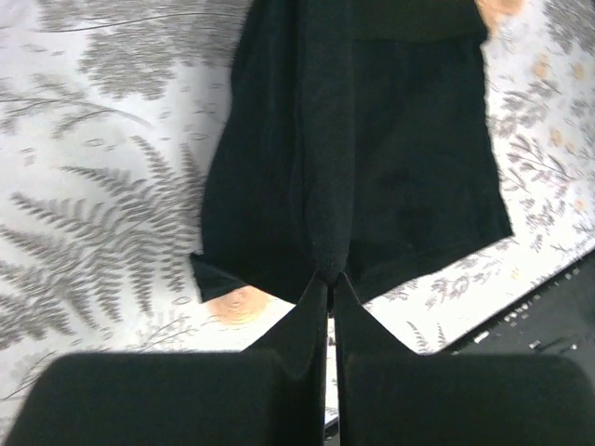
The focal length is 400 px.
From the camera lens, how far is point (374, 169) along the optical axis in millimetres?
290

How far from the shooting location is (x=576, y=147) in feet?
1.14

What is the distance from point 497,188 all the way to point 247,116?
0.22m

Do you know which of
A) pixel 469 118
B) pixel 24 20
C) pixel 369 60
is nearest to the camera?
pixel 24 20

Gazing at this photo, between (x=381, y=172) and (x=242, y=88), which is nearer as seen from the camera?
(x=242, y=88)

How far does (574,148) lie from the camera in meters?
0.34

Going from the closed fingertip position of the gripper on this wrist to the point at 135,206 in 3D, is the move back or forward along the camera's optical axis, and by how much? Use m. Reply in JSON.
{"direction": "forward", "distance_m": 0.108}

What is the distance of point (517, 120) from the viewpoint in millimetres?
328

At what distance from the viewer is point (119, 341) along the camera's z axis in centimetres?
25.5

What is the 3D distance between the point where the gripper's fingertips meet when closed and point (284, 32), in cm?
15.0

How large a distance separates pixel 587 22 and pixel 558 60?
0.05 m

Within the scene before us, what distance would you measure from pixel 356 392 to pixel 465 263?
31.1 centimetres

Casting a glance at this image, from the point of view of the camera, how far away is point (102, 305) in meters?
0.25

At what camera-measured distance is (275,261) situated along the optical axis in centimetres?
22.9

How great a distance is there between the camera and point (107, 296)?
253 millimetres

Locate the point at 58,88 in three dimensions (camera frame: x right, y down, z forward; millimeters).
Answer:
(-138, -78, 246)

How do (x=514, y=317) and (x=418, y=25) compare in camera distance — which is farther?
(x=514, y=317)

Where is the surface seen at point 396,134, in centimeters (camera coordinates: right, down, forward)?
(7.5, -6.7, 29.5)

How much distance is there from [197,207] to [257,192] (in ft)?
0.18

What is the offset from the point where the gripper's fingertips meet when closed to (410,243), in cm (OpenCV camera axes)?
(7.3, -0.4, 15.1)

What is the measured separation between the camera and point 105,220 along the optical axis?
25.3 cm

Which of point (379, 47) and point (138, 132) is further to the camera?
point (379, 47)

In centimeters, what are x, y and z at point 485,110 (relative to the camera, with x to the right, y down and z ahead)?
(15.7, -9.4, 31.8)

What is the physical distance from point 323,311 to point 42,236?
20.9cm

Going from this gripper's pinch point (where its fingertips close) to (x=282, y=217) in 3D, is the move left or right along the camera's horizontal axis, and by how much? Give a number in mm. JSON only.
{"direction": "left", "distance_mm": 21}

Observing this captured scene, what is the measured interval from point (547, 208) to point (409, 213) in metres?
0.14

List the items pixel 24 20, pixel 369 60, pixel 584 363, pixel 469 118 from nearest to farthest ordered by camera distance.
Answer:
pixel 24 20 < pixel 369 60 < pixel 469 118 < pixel 584 363
